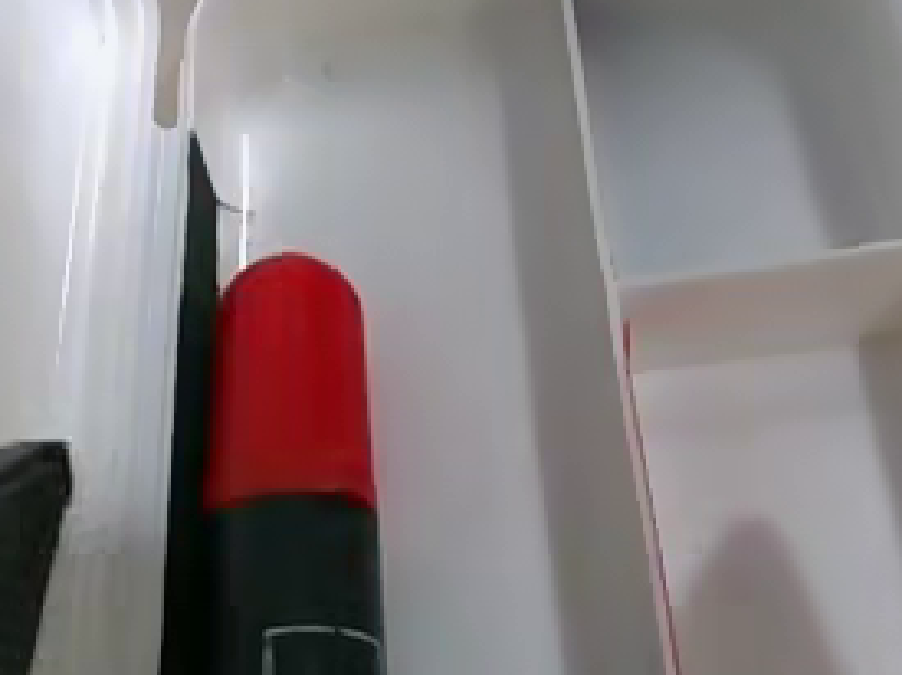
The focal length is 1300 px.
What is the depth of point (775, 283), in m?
0.136
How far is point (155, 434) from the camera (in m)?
0.125
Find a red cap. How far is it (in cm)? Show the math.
Position in the image: (290, 345)
Endpoints: (215, 382), (366, 379)
Size in the image = √((366 − 215)² + (382 − 379)²) = 151 px
Physical size ≈ 1.6 cm
Distance = focal length × physical size / size in the image = 1300 × 1.6 / 151 = 13.8 cm
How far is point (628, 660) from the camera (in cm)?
12.5
